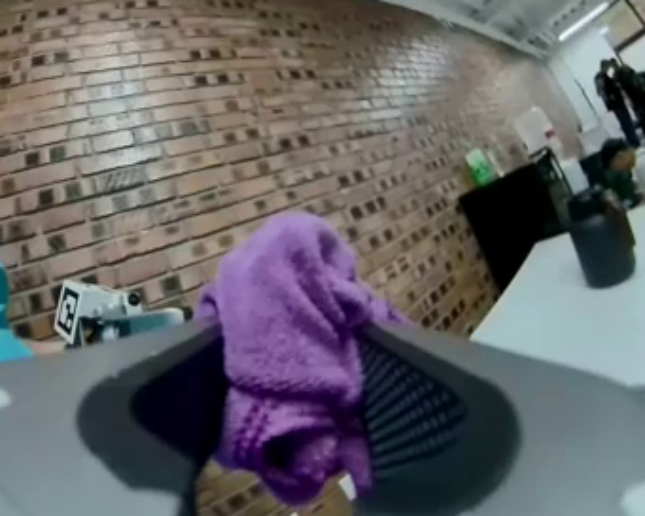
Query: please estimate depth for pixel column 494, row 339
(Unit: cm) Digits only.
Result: 64.2
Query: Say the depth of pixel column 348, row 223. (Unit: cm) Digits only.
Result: 97.3
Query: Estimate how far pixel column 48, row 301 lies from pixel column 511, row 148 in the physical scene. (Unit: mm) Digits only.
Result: 2622
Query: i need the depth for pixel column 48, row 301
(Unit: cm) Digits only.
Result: 51.9
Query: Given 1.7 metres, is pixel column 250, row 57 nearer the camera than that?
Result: Yes.
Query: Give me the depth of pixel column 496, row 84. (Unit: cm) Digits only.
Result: 209.2
